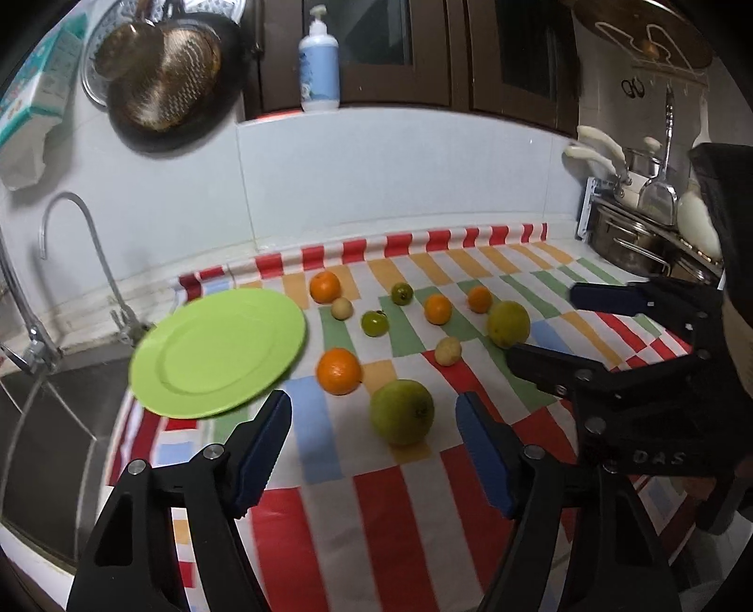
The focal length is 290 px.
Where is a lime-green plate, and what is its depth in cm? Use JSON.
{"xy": [220, 349], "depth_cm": 29.5}
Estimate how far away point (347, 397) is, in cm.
24.8
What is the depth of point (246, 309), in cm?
35.0
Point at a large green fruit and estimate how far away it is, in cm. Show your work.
Location: (404, 404)
Endpoints: (370, 412), (434, 412)
Span in pixels = 434 - 370 = 64 px
Physical span: about 4.6 cm
Depth = focal length * physical span / span in pixels = 290 * 4.6 / 64 = 20.8 cm
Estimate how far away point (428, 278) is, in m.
0.41
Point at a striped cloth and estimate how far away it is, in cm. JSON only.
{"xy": [356, 523], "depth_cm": 15.8}
